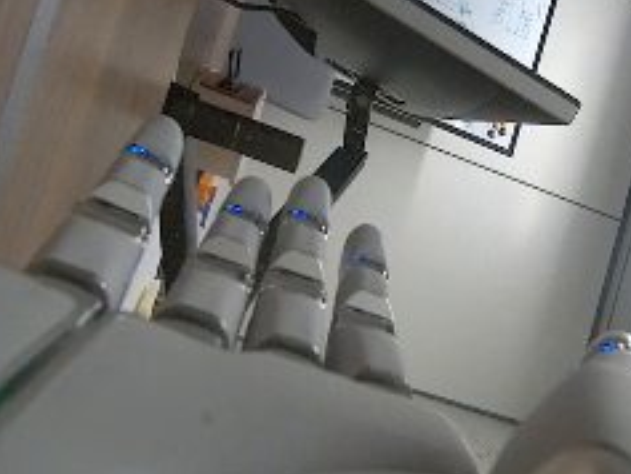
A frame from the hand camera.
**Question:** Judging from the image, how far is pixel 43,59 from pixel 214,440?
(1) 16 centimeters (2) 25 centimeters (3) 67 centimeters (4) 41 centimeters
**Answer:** 2

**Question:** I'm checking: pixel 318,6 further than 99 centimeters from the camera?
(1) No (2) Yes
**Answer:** 1

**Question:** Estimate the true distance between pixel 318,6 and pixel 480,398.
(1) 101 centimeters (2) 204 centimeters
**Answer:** 2

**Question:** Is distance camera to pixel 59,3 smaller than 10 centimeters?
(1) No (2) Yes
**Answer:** 1

